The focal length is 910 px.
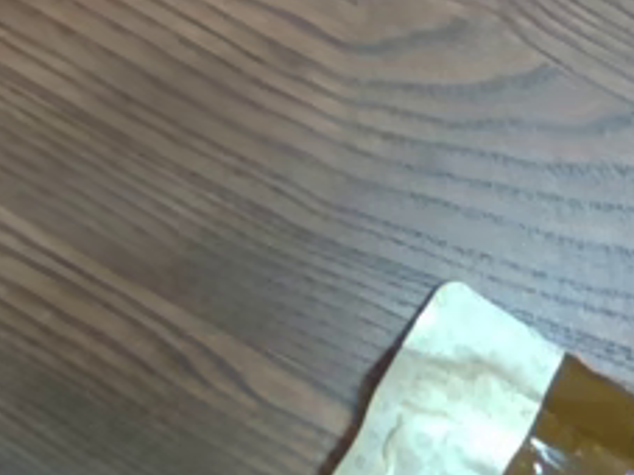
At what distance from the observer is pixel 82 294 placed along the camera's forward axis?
28.6cm

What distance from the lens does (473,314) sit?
0.291 m

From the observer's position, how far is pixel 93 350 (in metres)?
0.285

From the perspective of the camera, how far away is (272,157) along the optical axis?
0.958ft

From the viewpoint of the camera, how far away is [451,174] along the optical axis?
0.295 meters

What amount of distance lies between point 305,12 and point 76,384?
0.139m

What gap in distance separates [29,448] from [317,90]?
0.148m

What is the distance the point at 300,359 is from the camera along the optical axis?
289 mm

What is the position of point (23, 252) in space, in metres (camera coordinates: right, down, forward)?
(-0.095, 0.005, 0.285)

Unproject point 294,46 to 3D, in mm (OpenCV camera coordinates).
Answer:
(-8, -60, 294)

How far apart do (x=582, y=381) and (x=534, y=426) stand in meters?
0.022

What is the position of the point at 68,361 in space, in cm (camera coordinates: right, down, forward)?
(-8.1, 4.0, 28.4)

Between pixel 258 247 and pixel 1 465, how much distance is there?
0.361 feet

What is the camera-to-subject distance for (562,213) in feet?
0.974

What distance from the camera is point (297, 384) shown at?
0.289 meters

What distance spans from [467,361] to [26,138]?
157 millimetres

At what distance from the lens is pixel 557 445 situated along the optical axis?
0.281 m

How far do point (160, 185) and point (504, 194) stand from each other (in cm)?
10.8
